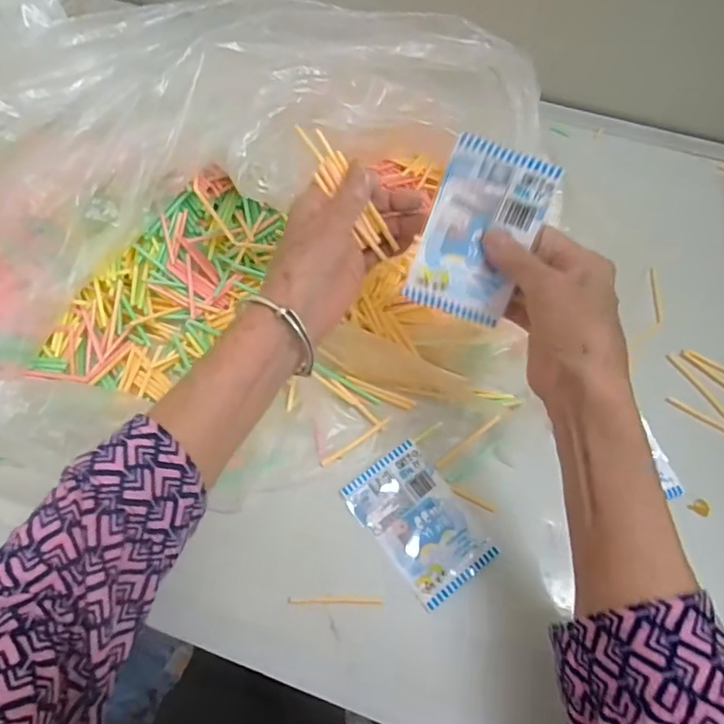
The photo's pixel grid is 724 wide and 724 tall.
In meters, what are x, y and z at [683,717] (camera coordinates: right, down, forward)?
(0.145, 0.160, 0.245)

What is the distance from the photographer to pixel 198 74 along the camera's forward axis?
0.42 m

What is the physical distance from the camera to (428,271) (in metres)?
0.34

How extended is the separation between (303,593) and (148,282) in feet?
0.95

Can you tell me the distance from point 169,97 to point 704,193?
52.4 cm

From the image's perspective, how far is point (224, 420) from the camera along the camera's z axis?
0.32 metres

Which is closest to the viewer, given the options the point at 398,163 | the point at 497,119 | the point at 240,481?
the point at 240,481

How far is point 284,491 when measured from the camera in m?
0.41

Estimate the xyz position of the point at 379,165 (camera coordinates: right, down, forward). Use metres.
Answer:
(0.017, -0.191, 0.528)

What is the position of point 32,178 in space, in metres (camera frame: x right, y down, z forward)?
(-0.248, -0.138, 0.408)

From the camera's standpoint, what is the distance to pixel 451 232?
344 mm

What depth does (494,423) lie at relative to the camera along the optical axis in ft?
1.40

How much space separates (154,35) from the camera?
0.39m

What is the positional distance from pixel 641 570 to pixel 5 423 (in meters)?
0.38

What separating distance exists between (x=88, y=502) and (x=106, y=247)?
22.8 cm

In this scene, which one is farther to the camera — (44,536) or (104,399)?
(104,399)

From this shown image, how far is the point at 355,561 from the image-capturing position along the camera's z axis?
389 mm

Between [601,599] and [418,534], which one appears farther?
[418,534]

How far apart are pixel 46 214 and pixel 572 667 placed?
480mm

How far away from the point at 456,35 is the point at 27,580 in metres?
0.47

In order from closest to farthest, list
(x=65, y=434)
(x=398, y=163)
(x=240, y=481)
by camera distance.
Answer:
(x=65, y=434) → (x=240, y=481) → (x=398, y=163)

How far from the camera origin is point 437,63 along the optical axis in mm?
438

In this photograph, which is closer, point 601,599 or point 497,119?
point 601,599
